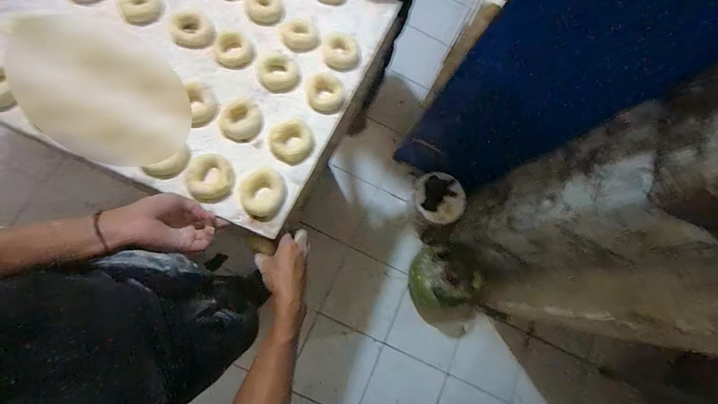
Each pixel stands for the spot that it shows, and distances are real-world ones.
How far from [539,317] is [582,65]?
80.9 centimetres

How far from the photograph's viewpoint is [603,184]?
2.254 feet

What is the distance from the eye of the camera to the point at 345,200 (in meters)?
1.494

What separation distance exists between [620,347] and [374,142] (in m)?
1.373

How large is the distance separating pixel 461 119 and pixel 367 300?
0.865 metres

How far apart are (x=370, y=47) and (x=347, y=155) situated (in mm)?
846

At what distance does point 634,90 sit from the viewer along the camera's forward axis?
2.921ft

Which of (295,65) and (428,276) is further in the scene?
(428,276)

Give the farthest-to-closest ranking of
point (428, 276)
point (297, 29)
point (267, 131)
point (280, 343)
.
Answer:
point (428, 276) → point (297, 29) → point (267, 131) → point (280, 343)

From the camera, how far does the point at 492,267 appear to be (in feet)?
3.895

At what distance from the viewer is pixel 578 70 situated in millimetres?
968

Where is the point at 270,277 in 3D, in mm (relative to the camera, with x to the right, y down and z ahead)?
(-131, 111, 470)

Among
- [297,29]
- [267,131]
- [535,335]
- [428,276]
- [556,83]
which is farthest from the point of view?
[535,335]

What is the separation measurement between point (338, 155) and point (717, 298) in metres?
1.254

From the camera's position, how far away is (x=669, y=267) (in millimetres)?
696

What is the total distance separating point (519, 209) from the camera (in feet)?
3.122

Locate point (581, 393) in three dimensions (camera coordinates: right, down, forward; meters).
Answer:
(0.916, 0.786, 1.312)

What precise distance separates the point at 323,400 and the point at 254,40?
1272 millimetres

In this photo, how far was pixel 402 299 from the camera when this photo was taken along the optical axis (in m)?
1.392

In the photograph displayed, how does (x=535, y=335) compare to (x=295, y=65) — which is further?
(x=535, y=335)

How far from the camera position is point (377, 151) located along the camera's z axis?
1.481m

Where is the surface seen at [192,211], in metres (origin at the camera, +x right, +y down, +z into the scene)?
(-0.222, 0.013, 0.426)

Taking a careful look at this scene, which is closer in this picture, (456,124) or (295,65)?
(295,65)
